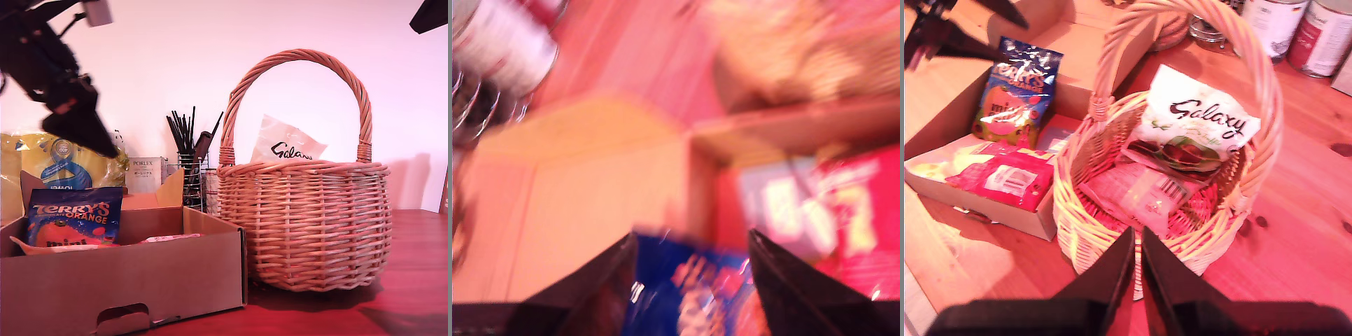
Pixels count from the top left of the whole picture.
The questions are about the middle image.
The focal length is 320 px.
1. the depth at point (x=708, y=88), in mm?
Looks like 329 mm.
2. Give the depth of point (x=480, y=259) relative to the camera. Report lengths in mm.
I'd say 328 mm.
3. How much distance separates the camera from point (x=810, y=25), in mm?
Somewhere near 173 mm.
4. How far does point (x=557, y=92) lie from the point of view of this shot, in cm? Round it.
Roughly 44 cm.
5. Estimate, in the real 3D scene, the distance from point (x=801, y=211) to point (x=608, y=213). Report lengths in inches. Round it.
Approximately 6 in.
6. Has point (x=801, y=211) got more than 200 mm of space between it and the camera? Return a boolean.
True
